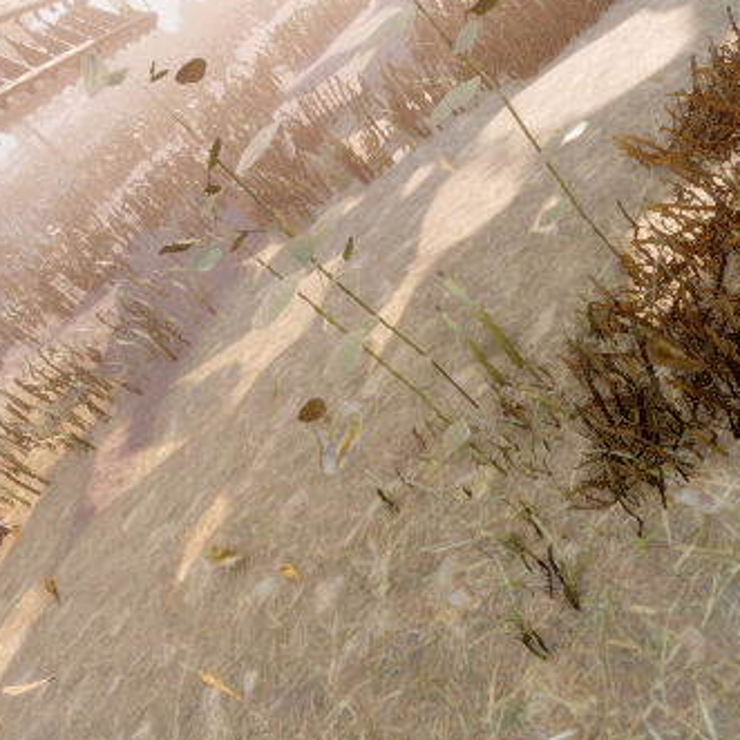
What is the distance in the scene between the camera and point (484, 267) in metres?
6.92

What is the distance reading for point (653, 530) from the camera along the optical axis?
11.2ft

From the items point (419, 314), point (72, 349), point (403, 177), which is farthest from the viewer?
point (72, 349)

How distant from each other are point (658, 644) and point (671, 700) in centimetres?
24

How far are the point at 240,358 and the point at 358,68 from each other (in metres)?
10.6

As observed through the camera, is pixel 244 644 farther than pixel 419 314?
No

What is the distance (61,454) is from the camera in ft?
46.8

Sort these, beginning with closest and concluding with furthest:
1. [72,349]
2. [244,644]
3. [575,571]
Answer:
[575,571], [244,644], [72,349]

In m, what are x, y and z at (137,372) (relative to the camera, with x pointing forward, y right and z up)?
(14.83, -4.64, 0.02)

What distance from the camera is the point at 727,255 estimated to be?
3937 millimetres

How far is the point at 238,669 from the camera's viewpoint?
5456 millimetres

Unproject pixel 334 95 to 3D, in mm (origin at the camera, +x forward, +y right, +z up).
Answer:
(16794, -812, 6623)

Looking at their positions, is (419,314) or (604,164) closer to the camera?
(604,164)

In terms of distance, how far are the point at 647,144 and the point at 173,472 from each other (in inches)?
295

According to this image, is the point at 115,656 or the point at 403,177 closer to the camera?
the point at 115,656

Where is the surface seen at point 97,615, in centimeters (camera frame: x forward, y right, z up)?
(863, -308, -277)

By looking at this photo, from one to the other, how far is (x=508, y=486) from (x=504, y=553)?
0.50m

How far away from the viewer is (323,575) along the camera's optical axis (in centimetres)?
539

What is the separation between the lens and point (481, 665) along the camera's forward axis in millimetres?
3740

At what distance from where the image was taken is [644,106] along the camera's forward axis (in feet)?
21.9

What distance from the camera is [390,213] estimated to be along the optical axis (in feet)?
36.6

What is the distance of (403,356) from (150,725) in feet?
12.1

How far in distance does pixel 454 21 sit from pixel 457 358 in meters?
12.9
